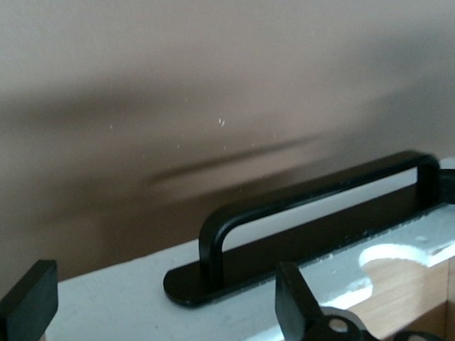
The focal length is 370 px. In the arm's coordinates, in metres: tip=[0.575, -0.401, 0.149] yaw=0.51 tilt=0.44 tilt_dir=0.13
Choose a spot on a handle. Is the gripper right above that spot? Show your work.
Handle: pixel (238, 213)
Spot straight below the gripper: (99, 162)
Error right in the image ~ 0.044 m
Error up in the image ~ 0.011 m (as if seen from straight overhead; perspective puts the point's pixel below the landing spot)
Image right, in the arm's axes = (cos(yaw), sin(yaw)) = (cos(0.51), sin(0.51)) = (0.873, 0.488)
Image up, in the arm's axes = (-sin(yaw), cos(yaw)) = (-0.488, 0.873)
Move = error right * image right + error up * image up = 0.044 * (0.873, 0.488) + 0.011 * (-0.488, 0.873) = (0.033, 0.031) m
Goal = tip + move = (0.575, -0.401) + (0.033, 0.031) = (0.608, -0.370) m
Length of the move = sqrt(0.033**2 + 0.031**2) = 0.045 m
Lined up (within 0.02 m)? 0.045 >= 0.02, so no
